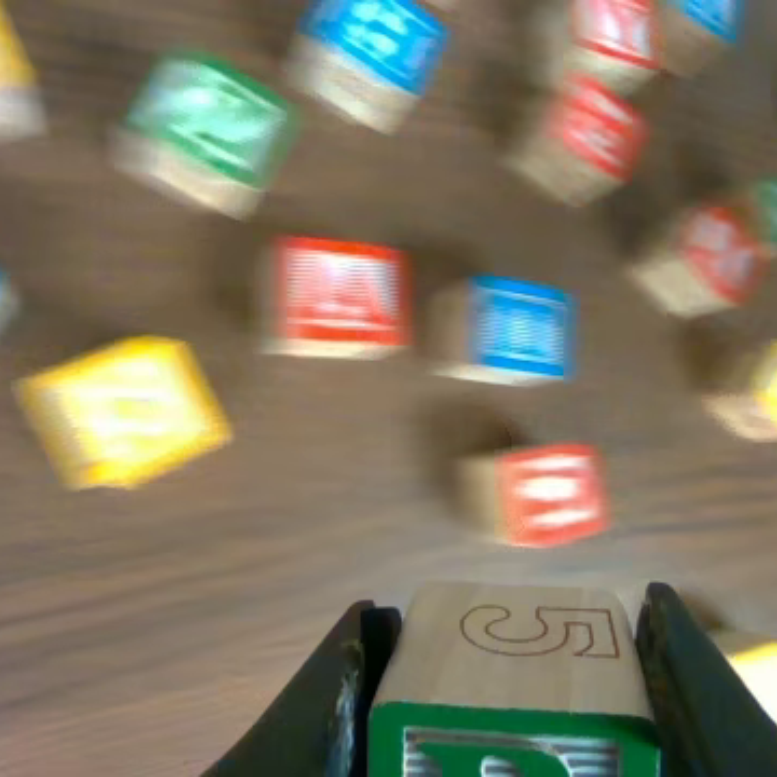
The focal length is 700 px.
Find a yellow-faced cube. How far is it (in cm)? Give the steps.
Location: (121, 411)
Edge pixels: (95, 353), (154, 476)
Apparent size = √((154 − 95)² + (476 − 353)²) = 136 px
Real size ≈ 3.4 cm
Distance from the camera = focal length × real size / apparent size = 700 × 3.4 / 136 = 17.5 cm
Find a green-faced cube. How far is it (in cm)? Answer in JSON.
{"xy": [208, 128], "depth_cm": 19.4}
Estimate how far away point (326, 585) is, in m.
0.227
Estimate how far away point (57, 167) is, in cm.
20.3
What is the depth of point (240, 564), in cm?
21.5
